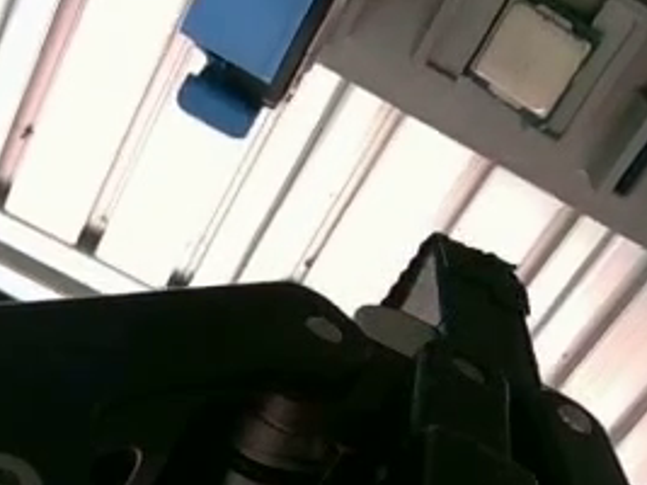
- Along the viewing direction, how far away is the surface at 69,277 (millimetres)?
= 417
- Range to the surface at 136,137 (millimetres)?
= 386
- What's the range from the camera to the surface at 23,64 (millimetres)?
= 379
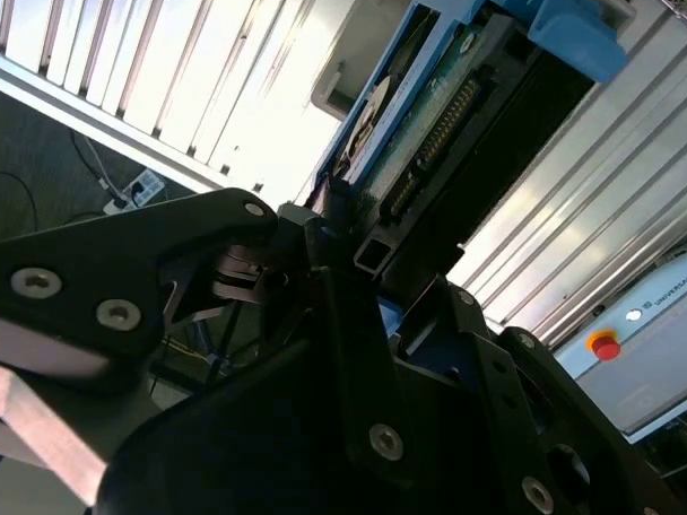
- Along the viewing direction, how far away is the surface at 97,456 (millimetres)?
= 61
- Range to the disk seen at 431,119 (millimetres)?
= 112
- What's the range from the camera to the surface at 3,185 (millimetres)?
= 1438
